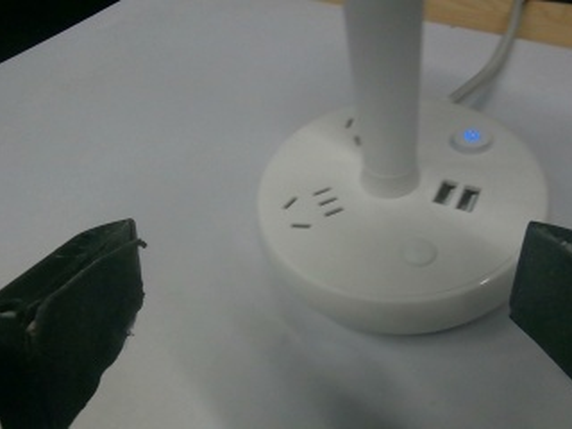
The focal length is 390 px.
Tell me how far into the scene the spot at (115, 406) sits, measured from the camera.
Its depth is about 15.5 cm.

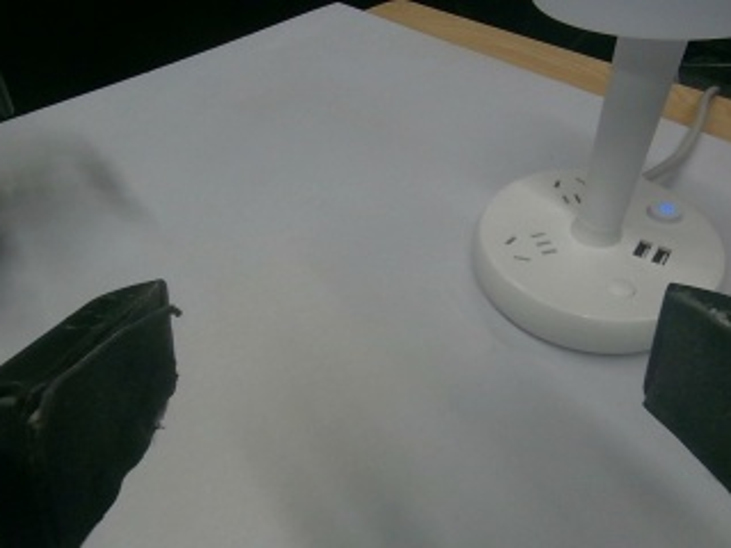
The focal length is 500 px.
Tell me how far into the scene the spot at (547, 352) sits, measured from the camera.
Its depth is about 24.2 cm.

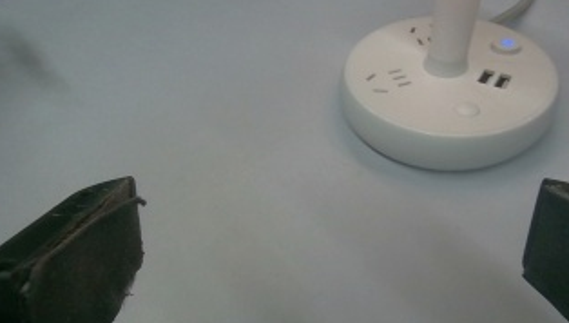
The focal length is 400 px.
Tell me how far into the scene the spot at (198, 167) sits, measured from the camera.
Its depth is about 23.8 cm.

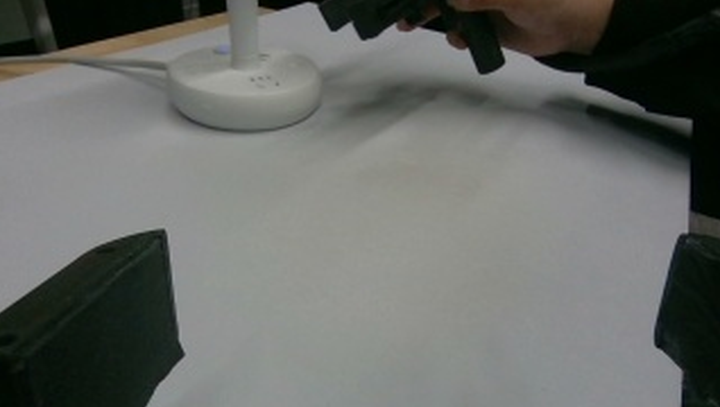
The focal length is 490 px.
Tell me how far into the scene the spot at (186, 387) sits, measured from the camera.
Its depth is about 18.4 cm.

